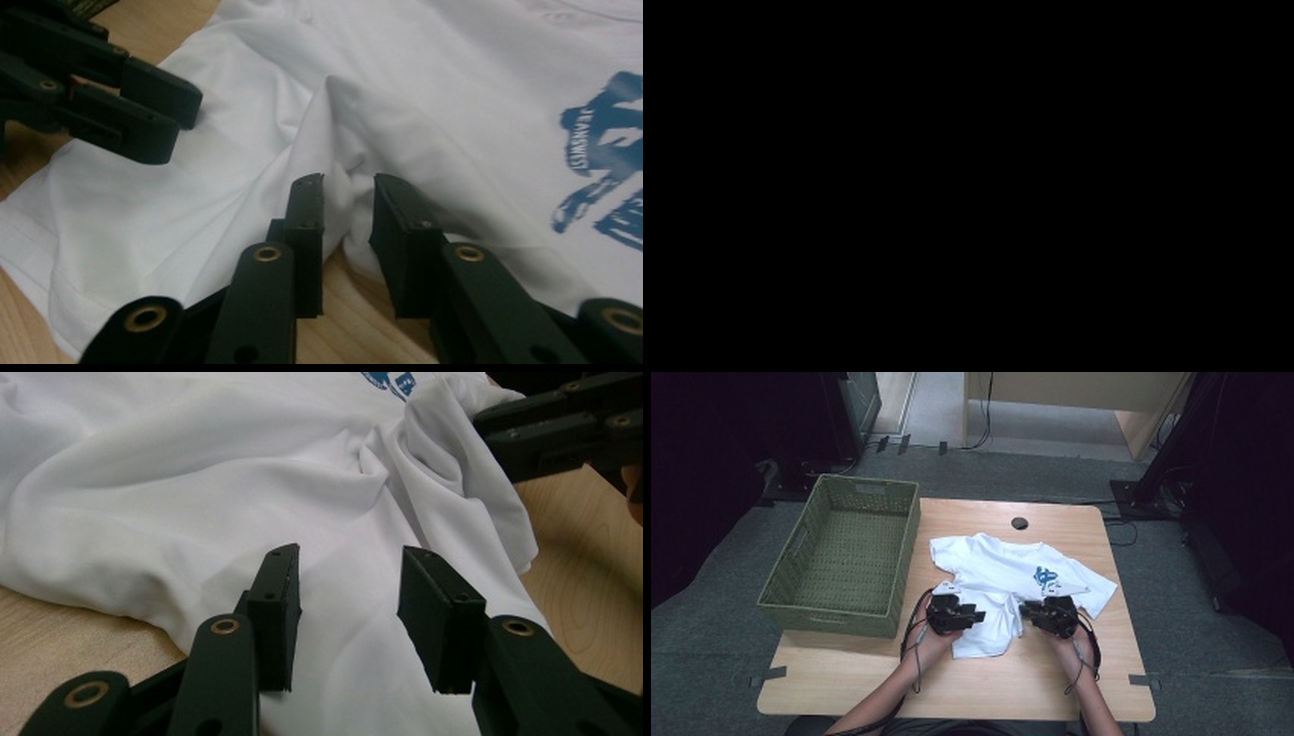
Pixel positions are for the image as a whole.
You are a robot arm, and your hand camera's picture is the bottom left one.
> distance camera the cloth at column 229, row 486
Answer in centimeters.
Around 11.3 centimeters.
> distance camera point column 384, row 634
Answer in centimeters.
Around 10.4 centimeters.
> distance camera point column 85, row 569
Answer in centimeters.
Around 7.6 centimeters.
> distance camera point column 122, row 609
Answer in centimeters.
Around 8.4 centimeters.
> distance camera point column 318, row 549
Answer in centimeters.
Around 11.8 centimeters.
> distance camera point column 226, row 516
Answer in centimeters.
Around 10.6 centimeters.
